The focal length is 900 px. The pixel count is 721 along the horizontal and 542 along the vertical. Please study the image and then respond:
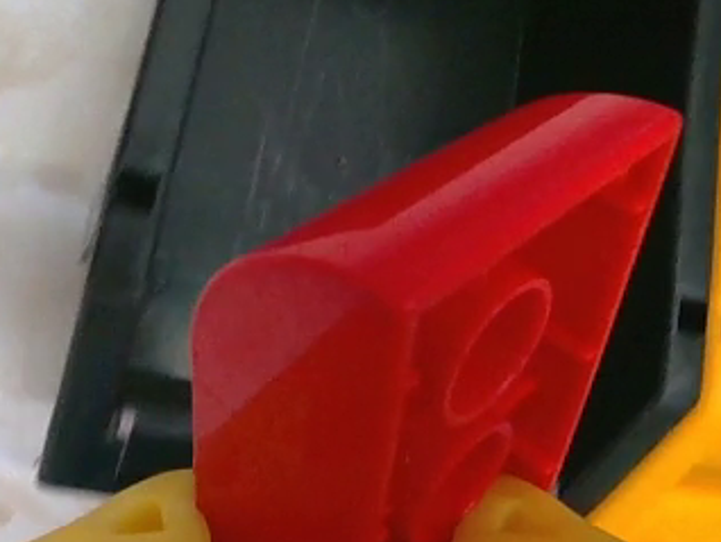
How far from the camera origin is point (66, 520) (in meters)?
0.212

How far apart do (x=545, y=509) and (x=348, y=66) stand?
177 millimetres

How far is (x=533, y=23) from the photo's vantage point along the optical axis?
26.1 cm

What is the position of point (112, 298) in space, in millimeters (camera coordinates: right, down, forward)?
(-41, 4, 146)

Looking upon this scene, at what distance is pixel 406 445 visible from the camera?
0.069 m

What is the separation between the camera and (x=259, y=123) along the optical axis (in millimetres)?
234

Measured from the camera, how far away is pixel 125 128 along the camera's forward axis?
147 mm

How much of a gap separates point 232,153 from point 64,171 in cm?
4.3

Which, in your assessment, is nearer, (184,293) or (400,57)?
(184,293)

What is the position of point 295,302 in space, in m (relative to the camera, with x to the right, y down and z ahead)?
(-0.005, 0.002, 0.064)

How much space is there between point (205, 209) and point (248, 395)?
16.3 cm

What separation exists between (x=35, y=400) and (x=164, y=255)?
0.046 metres

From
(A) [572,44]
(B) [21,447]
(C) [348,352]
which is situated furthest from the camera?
(A) [572,44]

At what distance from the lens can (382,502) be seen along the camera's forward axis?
2.71 inches

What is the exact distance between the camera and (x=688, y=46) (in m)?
0.192

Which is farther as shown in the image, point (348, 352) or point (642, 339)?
point (642, 339)

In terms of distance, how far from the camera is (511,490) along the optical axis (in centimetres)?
9.0

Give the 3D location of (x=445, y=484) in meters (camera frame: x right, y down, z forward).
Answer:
(0.007, 0.018, 0.077)

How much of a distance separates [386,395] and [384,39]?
200 millimetres

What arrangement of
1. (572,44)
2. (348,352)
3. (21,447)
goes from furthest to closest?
(572,44) → (21,447) → (348,352)

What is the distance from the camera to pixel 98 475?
0.594 ft

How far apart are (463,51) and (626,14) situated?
0.176 ft

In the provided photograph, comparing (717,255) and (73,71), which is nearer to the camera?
(717,255)
